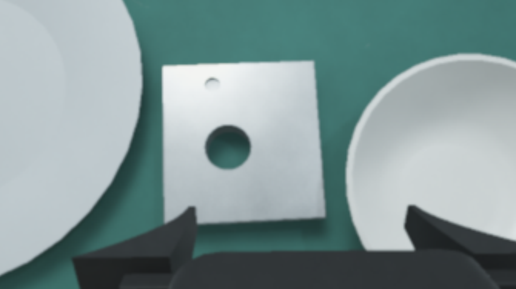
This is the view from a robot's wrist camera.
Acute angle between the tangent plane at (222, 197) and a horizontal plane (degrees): 0
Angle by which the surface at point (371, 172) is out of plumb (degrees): 46
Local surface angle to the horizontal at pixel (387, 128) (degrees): 47
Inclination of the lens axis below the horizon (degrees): 76
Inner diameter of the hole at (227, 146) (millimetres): 28
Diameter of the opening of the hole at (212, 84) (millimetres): 10
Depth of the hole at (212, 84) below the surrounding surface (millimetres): 4
